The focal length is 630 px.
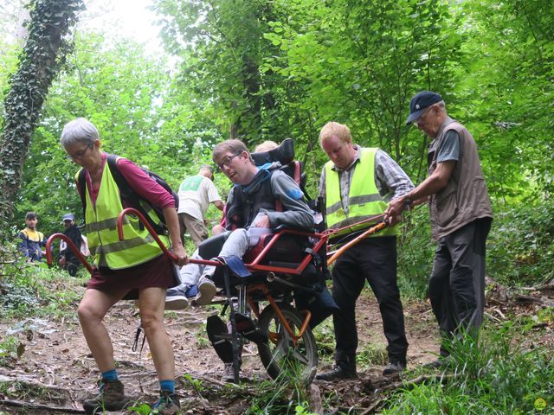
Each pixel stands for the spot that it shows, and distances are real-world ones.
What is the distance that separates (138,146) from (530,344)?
921 inches

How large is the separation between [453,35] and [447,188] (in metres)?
4.07

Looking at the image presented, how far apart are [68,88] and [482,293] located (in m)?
27.5

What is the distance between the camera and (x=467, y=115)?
360 inches

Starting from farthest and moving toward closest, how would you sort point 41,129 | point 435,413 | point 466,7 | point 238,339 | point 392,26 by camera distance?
1. point 41,129
2. point 466,7
3. point 392,26
4. point 238,339
5. point 435,413

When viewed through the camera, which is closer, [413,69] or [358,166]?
[358,166]

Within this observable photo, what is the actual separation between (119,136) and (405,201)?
22.9 metres

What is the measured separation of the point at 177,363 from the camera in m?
6.21

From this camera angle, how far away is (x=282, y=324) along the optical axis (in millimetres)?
4793

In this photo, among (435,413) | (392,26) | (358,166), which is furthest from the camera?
(392,26)

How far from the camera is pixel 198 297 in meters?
4.50

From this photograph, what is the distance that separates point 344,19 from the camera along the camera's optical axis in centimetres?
852

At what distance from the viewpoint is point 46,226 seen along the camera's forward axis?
82.7 ft

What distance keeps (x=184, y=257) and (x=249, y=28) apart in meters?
8.67

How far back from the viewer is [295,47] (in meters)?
8.87

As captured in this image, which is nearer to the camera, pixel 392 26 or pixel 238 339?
pixel 238 339

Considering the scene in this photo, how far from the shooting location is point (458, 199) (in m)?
4.79

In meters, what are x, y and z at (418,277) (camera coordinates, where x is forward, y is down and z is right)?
(8.48, 0.94, 1.90)

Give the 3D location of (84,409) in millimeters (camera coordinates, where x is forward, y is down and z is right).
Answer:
(4148, 1328, -1266)

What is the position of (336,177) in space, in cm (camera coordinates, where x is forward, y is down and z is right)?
(548, -26, 52)

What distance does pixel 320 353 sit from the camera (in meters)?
6.63

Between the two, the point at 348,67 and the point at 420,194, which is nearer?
the point at 420,194

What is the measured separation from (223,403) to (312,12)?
7869mm
